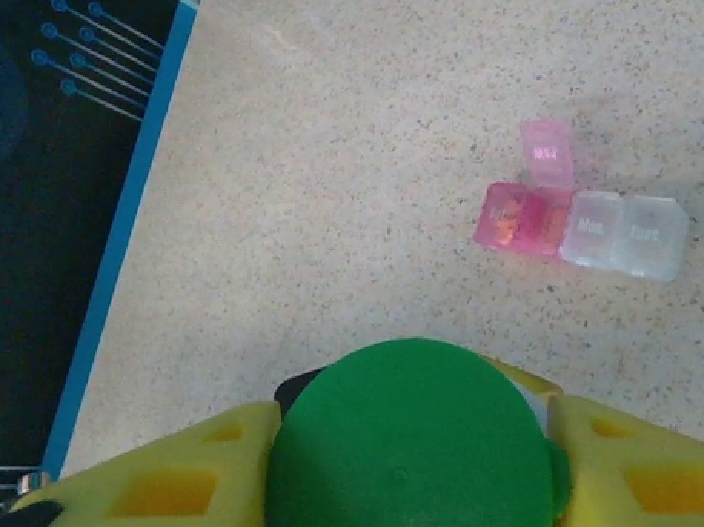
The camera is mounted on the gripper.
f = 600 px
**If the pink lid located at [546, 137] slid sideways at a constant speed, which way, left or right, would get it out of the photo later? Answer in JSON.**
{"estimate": "left"}

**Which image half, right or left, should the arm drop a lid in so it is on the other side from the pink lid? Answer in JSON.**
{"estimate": "left"}

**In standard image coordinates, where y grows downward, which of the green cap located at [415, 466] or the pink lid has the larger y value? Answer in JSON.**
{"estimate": "the green cap"}

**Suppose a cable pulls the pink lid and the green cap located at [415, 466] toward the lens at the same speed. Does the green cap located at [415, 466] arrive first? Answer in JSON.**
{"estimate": "yes"}

